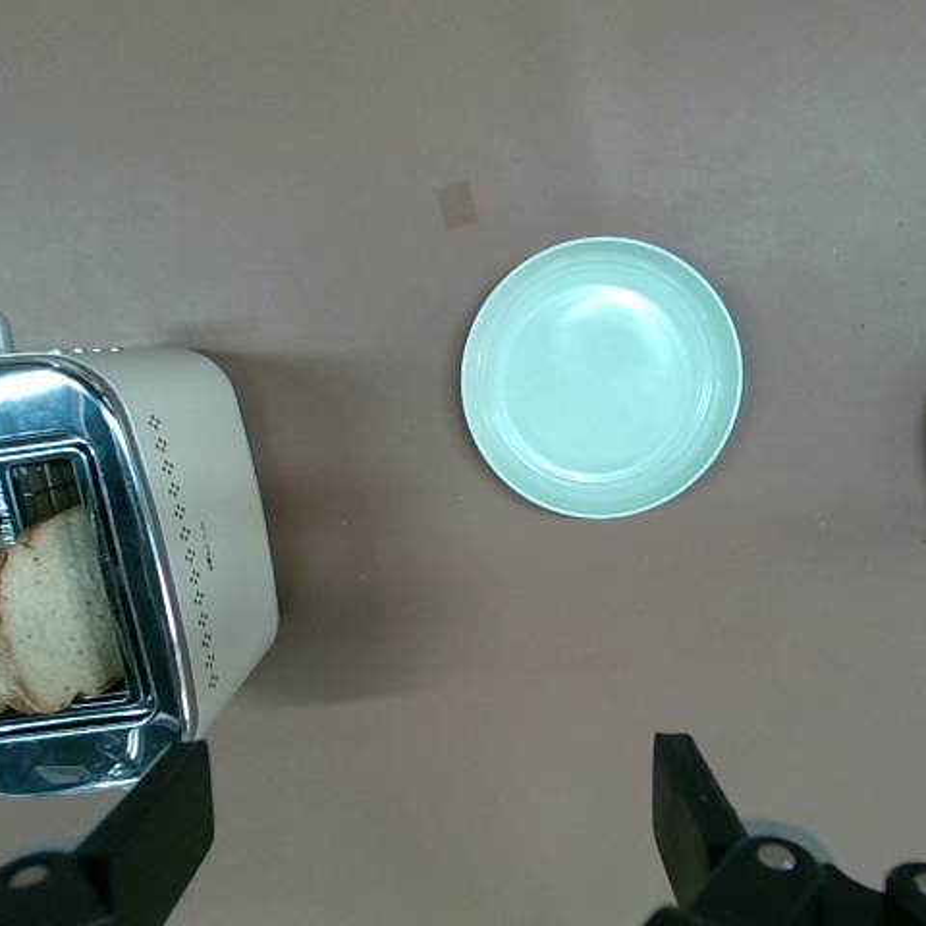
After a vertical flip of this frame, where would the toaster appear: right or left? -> Left.
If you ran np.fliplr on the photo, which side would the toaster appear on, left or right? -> Right.
